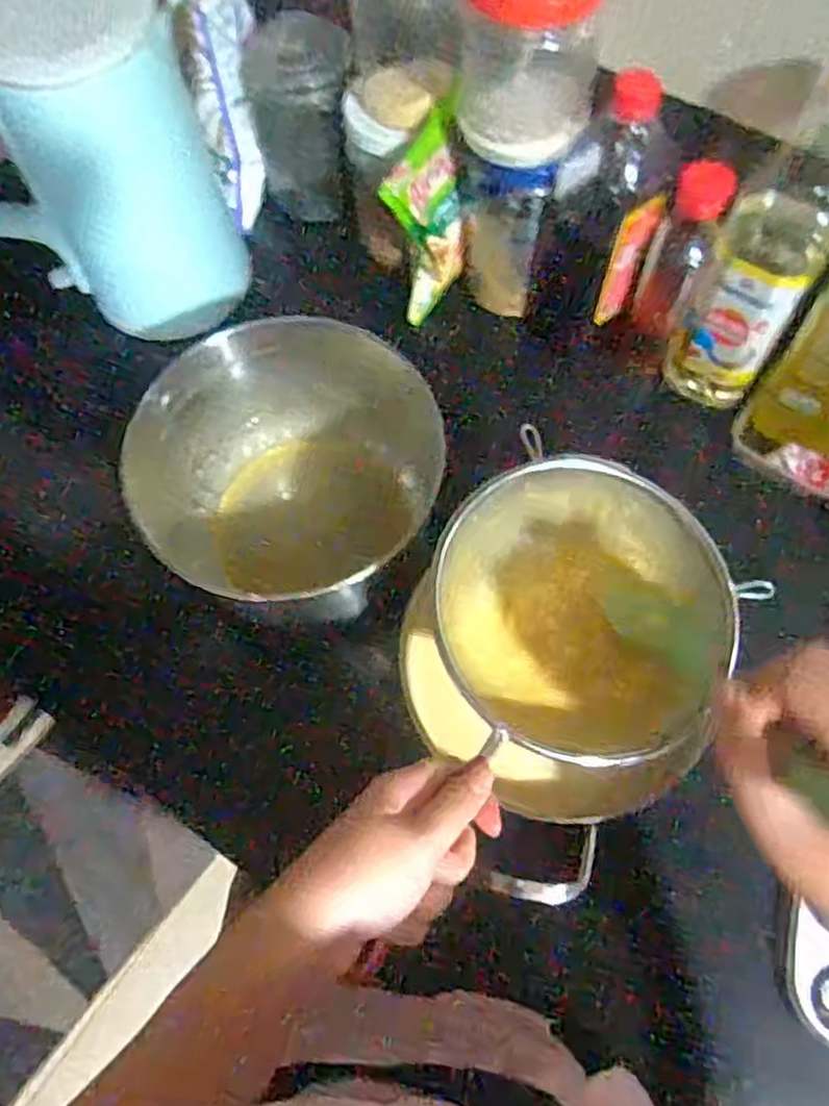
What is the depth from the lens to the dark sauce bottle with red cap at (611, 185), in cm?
60.2
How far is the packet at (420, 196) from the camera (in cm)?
67.4
